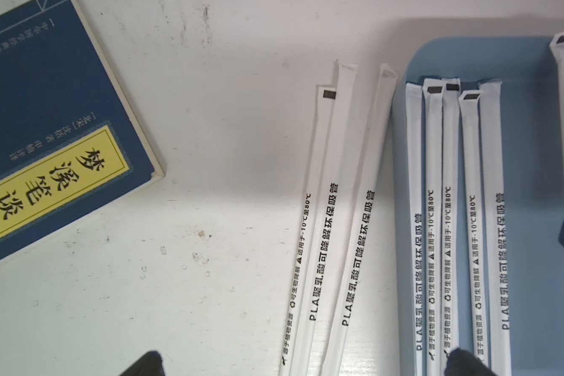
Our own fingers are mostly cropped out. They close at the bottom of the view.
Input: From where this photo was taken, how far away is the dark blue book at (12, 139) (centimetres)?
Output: The depth is 17.9 cm.
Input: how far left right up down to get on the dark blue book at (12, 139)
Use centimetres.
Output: It needs 19.0 cm to the left and 4.2 cm up.
